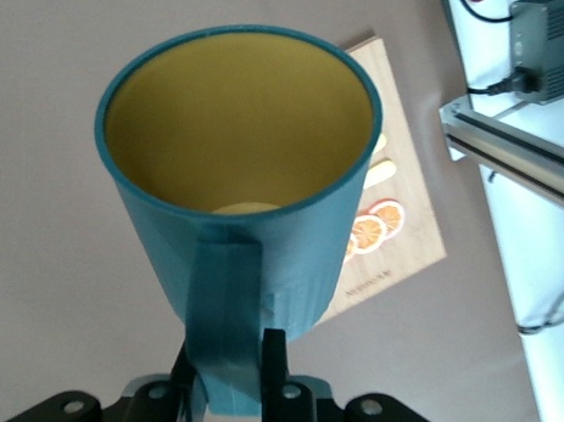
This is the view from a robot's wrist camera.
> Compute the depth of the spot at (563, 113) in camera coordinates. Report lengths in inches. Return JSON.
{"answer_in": 25.7}
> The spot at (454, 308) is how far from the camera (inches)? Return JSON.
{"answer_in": 29.8}
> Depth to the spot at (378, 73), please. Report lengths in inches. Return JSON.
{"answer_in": 20.9}
